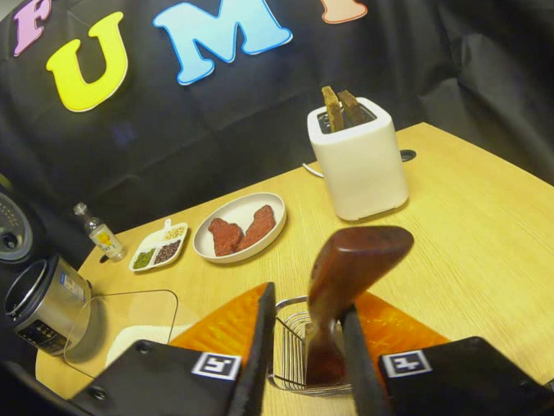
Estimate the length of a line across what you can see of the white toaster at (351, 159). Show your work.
Real size ≈ 10.9 cm
Edges: (321, 168), (397, 146)
Size in pixels = √((397 − 321)² + (168 − 146)²) = 79 px
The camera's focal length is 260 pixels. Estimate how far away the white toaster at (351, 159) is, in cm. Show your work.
Depth = focal length × real size / size in pixels = 260 × 10.9 / 79 = 35.9 cm
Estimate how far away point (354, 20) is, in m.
0.705
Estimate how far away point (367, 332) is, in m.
0.090
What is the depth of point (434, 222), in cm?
33.1
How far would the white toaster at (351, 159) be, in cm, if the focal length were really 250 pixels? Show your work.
Depth = focal length × real size / size in pixels = 250 × 10.9 / 79 = 34.5 cm
